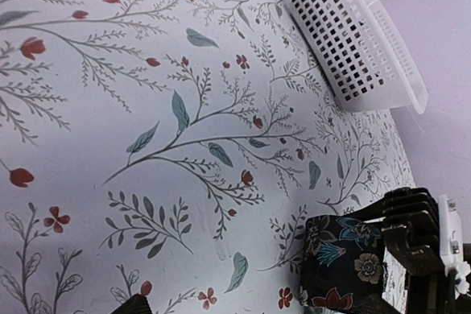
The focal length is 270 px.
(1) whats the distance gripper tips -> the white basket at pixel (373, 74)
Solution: 0.294 m
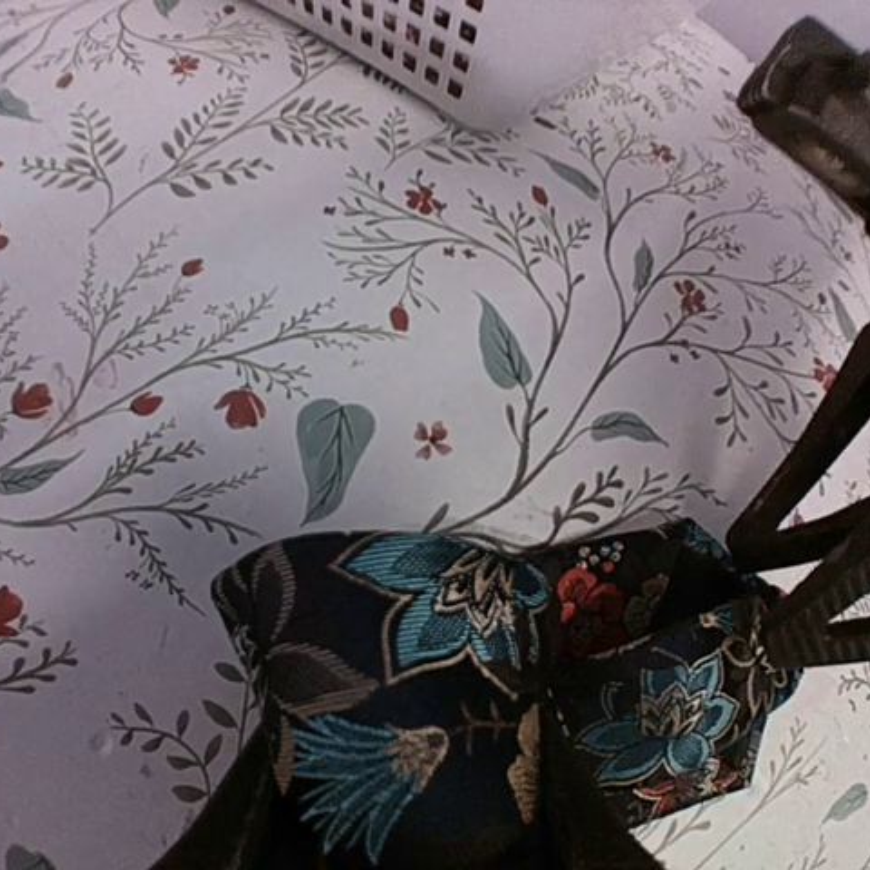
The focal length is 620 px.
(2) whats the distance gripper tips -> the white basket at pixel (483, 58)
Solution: 0.192 m
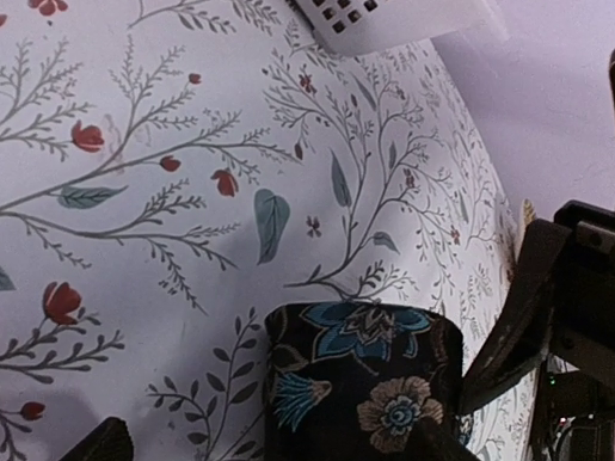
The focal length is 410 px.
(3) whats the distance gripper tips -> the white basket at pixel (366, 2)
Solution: 0.216 m
